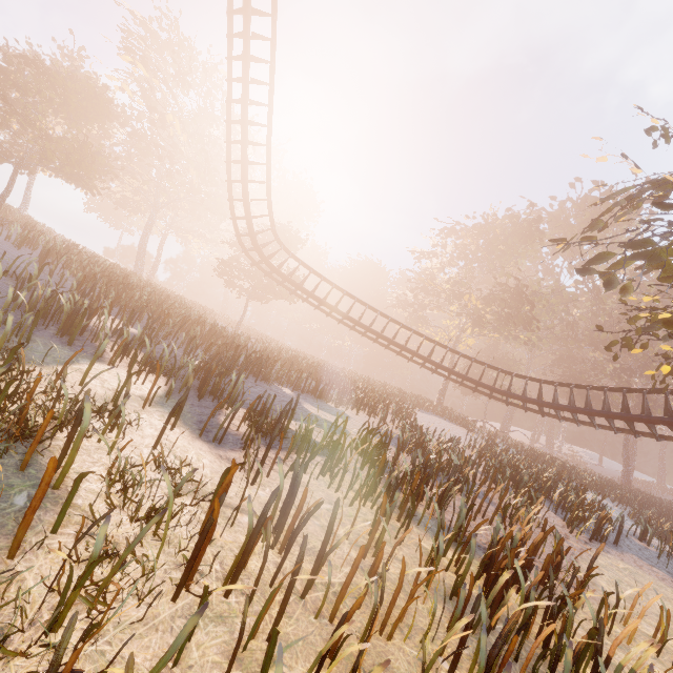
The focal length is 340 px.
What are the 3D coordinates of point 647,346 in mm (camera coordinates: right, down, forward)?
(11933, 384, 12922)

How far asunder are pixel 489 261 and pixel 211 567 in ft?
140

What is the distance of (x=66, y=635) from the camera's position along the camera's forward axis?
1.92 metres

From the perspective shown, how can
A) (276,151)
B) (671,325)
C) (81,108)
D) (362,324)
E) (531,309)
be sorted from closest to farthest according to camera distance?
(671,325)
(362,324)
(81,108)
(531,309)
(276,151)

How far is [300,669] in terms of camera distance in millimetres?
3152

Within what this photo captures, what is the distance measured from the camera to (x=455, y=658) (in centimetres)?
361

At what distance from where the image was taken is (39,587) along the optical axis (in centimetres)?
286

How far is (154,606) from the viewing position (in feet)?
10.3

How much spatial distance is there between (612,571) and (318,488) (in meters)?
9.33

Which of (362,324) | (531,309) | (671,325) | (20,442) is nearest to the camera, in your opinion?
(20,442)

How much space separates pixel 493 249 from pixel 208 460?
39984mm

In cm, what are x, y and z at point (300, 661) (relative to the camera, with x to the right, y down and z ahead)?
(-35, 311, 322)

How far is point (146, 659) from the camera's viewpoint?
106 inches

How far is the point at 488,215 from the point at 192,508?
43.2 meters

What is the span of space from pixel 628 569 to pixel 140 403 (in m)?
14.5

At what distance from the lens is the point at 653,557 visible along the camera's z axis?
1328cm

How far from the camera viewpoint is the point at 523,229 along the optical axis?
38438 millimetres

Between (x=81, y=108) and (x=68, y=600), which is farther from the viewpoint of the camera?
(x=81, y=108)

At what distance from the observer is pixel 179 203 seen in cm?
4538

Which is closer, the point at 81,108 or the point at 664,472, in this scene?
the point at 81,108

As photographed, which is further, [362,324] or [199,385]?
[362,324]

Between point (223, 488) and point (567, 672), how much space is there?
4252mm

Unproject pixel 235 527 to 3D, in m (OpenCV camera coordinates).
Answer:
(-1.40, 2.64, 4.65)
